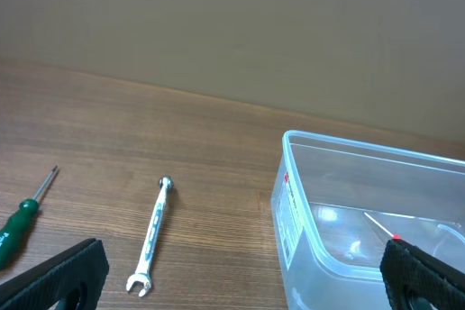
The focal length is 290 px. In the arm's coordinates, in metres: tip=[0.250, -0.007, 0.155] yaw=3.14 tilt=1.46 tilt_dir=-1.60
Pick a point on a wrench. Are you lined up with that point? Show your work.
Wrench: pixel (141, 276)
Where the gripper would land if it went straight down: below the picture
Error right in the picture ≈ -0.054 m
Error up in the picture ≈ 0.088 m
Picture right, in the arm's axes = (cos(yaw), sin(yaw)) = (cos(3.14), sin(3.14)) = (-1.000, 0.002)
Picture up, in the arm's axes = (-sin(yaw), cos(yaw)) = (-0.002, -1.000)
Move = error right × picture right + error up × picture up = -0.054 × (-1.000, 0.002) + 0.088 × (-0.002, -1.000) = (0.054, -0.088) m
Goal = tip + move = (0.250, -0.007) + (0.054, -0.088) = (0.304, -0.095) m
Length of the move = √(0.054² + (-0.088)²) = 0.103 m
Lined up (within 0.02 m)? 0.103 ≥ 0.02, so no
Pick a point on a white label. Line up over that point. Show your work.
White label: pixel (287, 211)
Where the gripper would land if it went straight down: below the picture
Error right in the picture ≈ 0.065 m
Error up in the picture ≈ 0.139 m
Picture right, in the arm's axes = (cos(yaw), sin(yaw)) = (cos(3.14), sin(3.14)) = (-1.000, 0.002)
Picture up, in the arm's axes = (-sin(yaw), cos(yaw)) = (-0.002, -1.000)
Move = error right × picture right + error up × picture up = 0.065 × (-1.000, 0.002) + 0.139 × (-0.002, -1.000) = (-0.065, -0.139) m
Goal = tip + move = (0.250, -0.007) + (-0.065, -0.139) = (0.185, -0.146) m
Length of the move = √((-0.065)² + (-0.139)²) = 0.153 m
Already lined up (within 0.02 m)? 0.153 ≥ 0.02, so no
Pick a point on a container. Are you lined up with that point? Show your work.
Container: pixel (363, 192)
Where the gripper would land if it went straight down: below the picture
Error right in the picture ≈ 0.188 m
Error up in the picture ≈ 0.228 m
Picture right, in the arm's axes = (cos(yaw), sin(yaw)) = (cos(3.14), sin(3.14)) = (-1.000, 0.002)
Picture up, in the arm's axes = (-sin(yaw), cos(yaw)) = (-0.002, -1.000)
Move = error right × picture right + error up × picture up = 0.188 × (-1.000, 0.002) + 0.228 × (-0.002, -1.000) = (-0.188, -0.228) m
Goal = tip + move = (0.250, -0.007) + (-0.188, -0.228) = (0.062, -0.235) m
Length of the move = √((-0.188)² + (-0.228)²) = 0.296 m
Lined up (within 0.02 m)? 0.296 ≥ 0.02, so no
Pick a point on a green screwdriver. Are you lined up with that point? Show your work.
Green screwdriver: pixel (4, 242)
Where the gripper would land if it went straight down: below the picture
Error right in the picture ≈ -0.168 m
Error up in the picture ≈ 0.099 m
Picture right, in the arm's axes = (cos(yaw), sin(yaw)) = (cos(3.14), sin(3.14)) = (-1.000, 0.002)
Picture up, in the arm's axes = (-sin(yaw), cos(yaw)) = (-0.002, -1.000)
Move = error right × picture right + error up × picture up = -0.168 × (-1.000, 0.002) + 0.099 × (-0.002, -1.000) = (0.168, -0.099) m
Goal = tip + move = (0.250, -0.007) + (0.168, -0.099) = (0.418, -0.106) m
Length of the move = √(0.168² + (-0.099)²) = 0.195 m
Lined up (within 0.02 m)? 0.195 ≥ 0.02, so no
